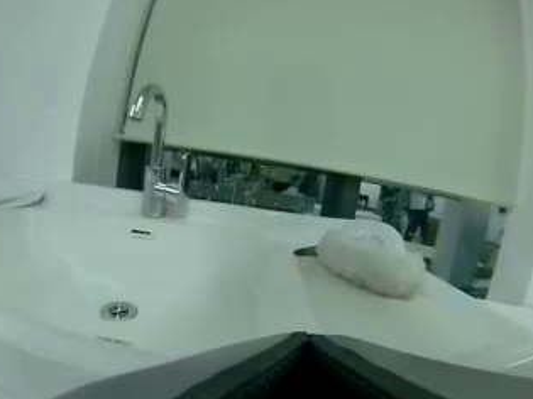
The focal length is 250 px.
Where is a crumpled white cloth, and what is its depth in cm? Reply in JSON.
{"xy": [371, 259], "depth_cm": 35.0}
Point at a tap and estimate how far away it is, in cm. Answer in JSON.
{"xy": [154, 144], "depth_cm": 48.2}
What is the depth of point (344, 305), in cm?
29.7
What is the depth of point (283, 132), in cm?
76.6
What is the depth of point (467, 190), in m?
0.903
